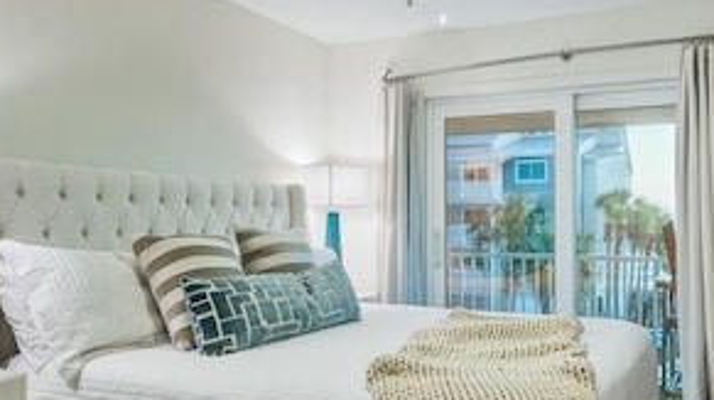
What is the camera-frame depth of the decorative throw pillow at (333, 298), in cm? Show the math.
Opposite edges: (324, 262), (339, 326)
True size across the view: about 27.6 cm
Size in pixels = sqrt((339 - 324)^2 + (326 - 262)^2) = 66 px
Focal length: about 740 px
Distance = focal length * true size / size in pixels = 740 * 27.6 / 66 = 309.5 cm
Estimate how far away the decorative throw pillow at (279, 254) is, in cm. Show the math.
Opposite edges: (239, 253), (313, 249)
True size across the view: about 33.3 cm
Size in pixels = sqrt((313 - 239)^2 + (253 - 249)^2) = 74 px
Distance = focal length * true size / size in pixels = 740 * 33.3 / 74 = 333.0 cm
